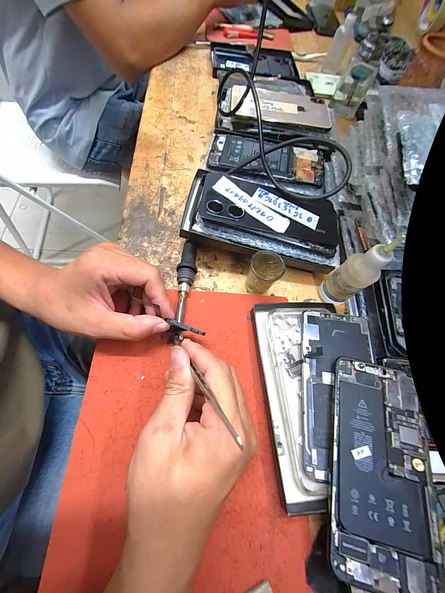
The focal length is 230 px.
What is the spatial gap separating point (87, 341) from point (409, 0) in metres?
0.952

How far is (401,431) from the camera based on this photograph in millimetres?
200

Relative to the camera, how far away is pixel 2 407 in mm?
270

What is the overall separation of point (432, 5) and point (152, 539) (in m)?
0.869

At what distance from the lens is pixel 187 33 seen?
1.509ft

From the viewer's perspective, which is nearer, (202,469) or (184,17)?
(202,469)

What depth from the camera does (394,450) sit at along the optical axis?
7.63 inches

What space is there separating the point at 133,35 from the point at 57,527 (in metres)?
0.646

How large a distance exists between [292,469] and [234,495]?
0.055 metres

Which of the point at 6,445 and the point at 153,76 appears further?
the point at 153,76

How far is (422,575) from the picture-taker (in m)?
0.158

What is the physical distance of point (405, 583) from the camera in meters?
0.157

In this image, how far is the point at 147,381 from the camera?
0.745 ft

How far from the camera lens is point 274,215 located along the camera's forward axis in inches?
10.37

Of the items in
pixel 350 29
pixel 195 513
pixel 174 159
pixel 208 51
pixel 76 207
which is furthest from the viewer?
pixel 76 207

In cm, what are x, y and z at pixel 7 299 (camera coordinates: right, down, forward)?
(-19.6, 0.2, 21.4)

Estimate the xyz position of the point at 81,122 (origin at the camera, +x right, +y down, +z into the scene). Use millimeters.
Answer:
(-347, -428, 577)

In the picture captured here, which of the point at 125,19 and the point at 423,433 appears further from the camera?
the point at 125,19

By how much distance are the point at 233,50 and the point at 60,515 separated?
0.735m

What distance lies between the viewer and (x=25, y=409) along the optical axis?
28.8 cm

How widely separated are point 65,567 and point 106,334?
0.167 metres

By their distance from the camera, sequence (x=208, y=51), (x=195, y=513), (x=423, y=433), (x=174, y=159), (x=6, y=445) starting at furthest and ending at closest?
1. (x=208, y=51)
2. (x=174, y=159)
3. (x=6, y=445)
4. (x=423, y=433)
5. (x=195, y=513)

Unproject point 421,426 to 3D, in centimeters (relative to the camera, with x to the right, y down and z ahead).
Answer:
(17.1, 11.2, 20.1)
